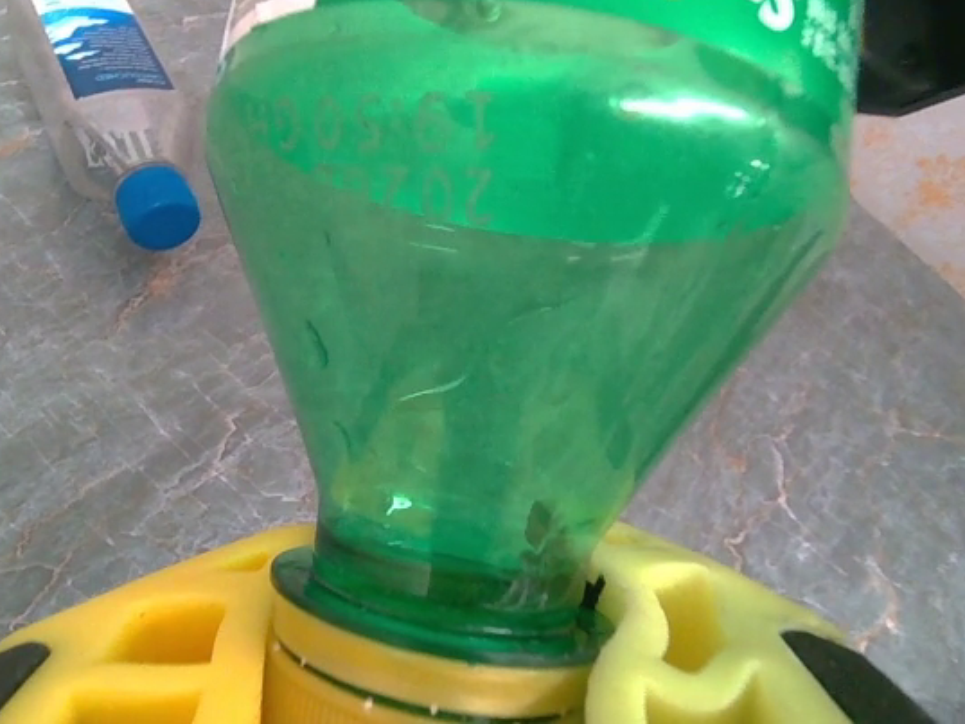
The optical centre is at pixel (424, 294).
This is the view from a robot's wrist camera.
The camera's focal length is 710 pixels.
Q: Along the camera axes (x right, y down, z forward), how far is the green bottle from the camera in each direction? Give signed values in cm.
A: [0.8, -1.4, 5.1]
